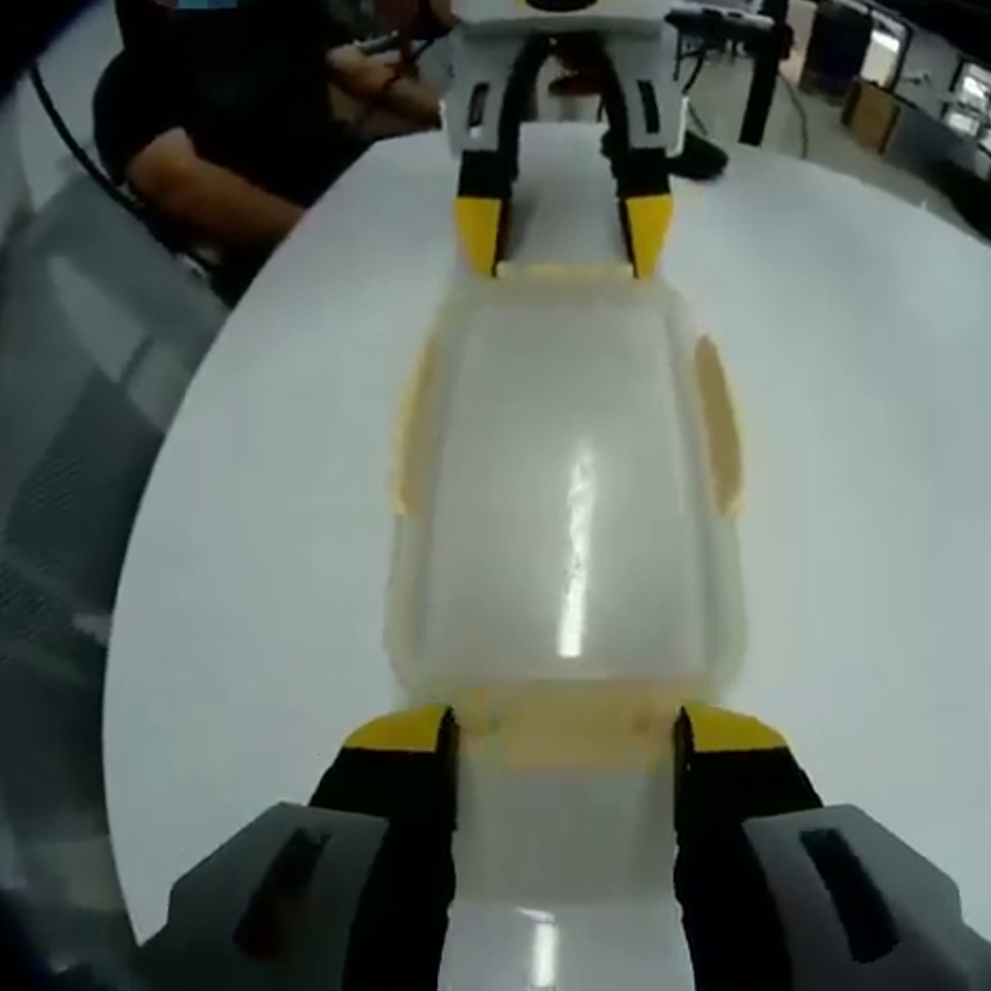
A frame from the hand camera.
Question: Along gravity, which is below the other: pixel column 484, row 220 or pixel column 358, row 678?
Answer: Pixel column 358, row 678.

